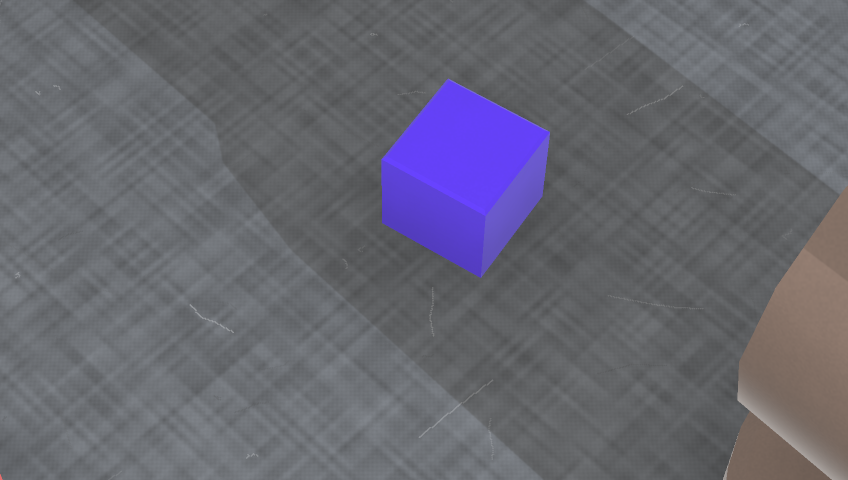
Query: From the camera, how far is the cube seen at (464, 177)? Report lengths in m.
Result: 0.485 metres or so.
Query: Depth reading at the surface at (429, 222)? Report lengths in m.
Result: That's 0.499 metres.
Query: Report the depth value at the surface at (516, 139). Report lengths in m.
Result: The surface at (516, 139) sits about 0.492 metres away.
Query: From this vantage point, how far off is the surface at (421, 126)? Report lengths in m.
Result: 0.494 metres, roughly.
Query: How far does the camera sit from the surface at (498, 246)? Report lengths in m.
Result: Roughly 0.505 metres.
